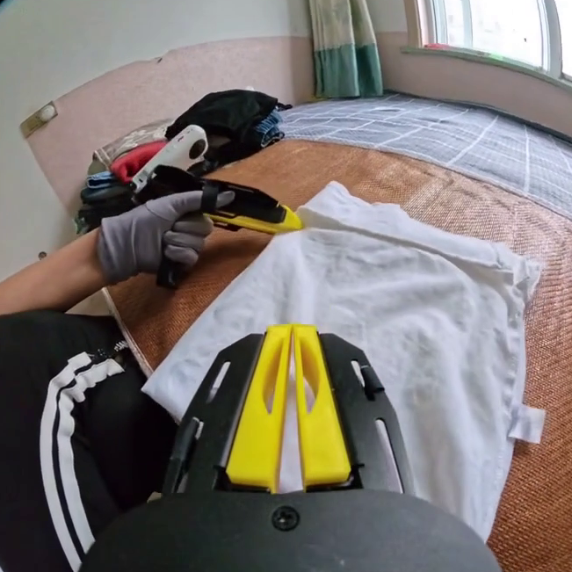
Need depth of the spot at pixel <161, 414> from the camera. Measure in metres. Leave out the unit.
0.269
How far back from the lens is the spot at pixel <494, 423>? Measure in metres. Leave out the unit.
0.134
What's the as-the-crow-flies distance from the spot at pixel <345, 435> to the spot at pixel <431, 170>? Measure in metres. Leave out the unit.
0.600
Seen from the camera, which is farther off, the spot at pixel <345, 435> or the spot at pixel <431, 170>?
spot at pixel <431, 170>
Find which of the spot at pixel <291, 125> and the spot at pixel <504, 240> lies farther from the camera.
spot at pixel <291, 125>
For this image, determine the depth of the spot at pixel <204, 450>. Measure in metres. Leave out the unit.
0.058
Checking: how far is the spot at pixel <291, 125> from the spot at pixel <504, 240>? Measure in metres. Leave out the unit.
1.001
What's the 3D distance the spot at pixel <161, 414> to the spot at pixel <204, 450>? Measure in metres. Leave out the unit.
0.277
